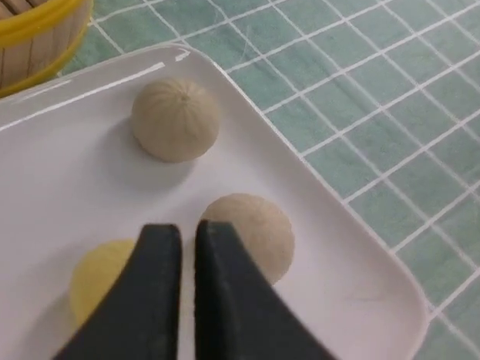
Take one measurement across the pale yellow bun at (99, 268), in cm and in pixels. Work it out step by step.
Real size ≈ 4.0 cm
Opposite edges: (70, 310), (120, 239)
Size in the image = √((120 - 70)² + (310 - 239)²) = 87 px
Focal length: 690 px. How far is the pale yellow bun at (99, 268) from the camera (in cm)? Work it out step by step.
Depth = focal length · real size / size in the image = 690 · 4.0 / 87 = 31.7 cm
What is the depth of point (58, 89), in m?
0.415
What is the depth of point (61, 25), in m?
0.407
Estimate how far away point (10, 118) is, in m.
0.400
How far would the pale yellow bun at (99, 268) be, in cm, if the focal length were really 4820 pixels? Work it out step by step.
Depth = focal length · real size / size in the image = 4820 · 4.0 / 87 = 221.6 cm
